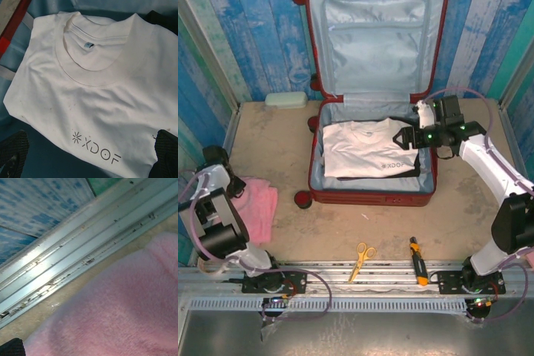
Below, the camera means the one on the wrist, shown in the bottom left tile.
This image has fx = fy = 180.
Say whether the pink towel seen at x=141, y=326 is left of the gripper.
Nope
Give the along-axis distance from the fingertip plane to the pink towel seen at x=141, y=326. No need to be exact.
1 centimeter
